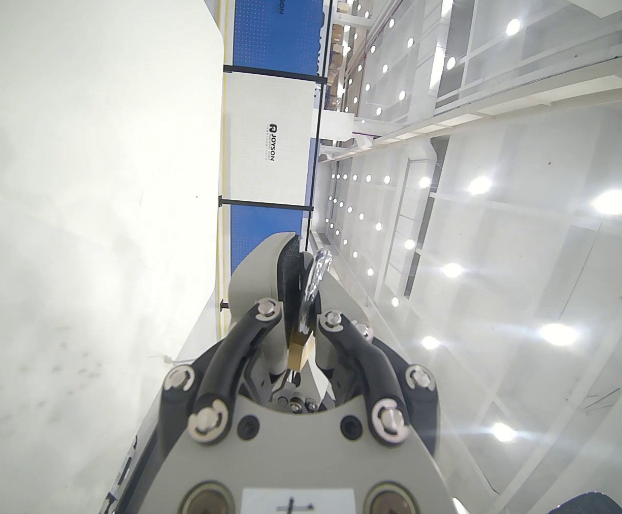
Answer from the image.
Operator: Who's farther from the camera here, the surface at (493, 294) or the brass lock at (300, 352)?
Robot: The surface at (493, 294)
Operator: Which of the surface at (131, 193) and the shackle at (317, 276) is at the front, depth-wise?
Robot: The shackle at (317, 276)
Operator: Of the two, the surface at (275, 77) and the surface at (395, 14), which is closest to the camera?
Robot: The surface at (275, 77)
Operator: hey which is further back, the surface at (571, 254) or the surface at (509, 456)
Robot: The surface at (509, 456)
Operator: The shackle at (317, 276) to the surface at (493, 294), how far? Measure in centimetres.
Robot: 514 centimeters
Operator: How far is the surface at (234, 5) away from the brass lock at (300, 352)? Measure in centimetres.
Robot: 341 centimeters
